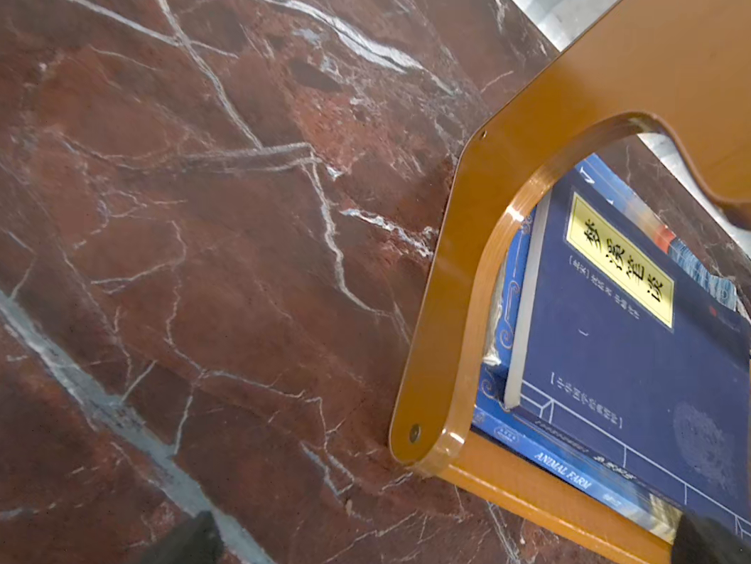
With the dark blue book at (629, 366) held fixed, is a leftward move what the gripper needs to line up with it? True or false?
false
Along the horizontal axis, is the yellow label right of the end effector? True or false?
true
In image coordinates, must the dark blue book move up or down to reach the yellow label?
up
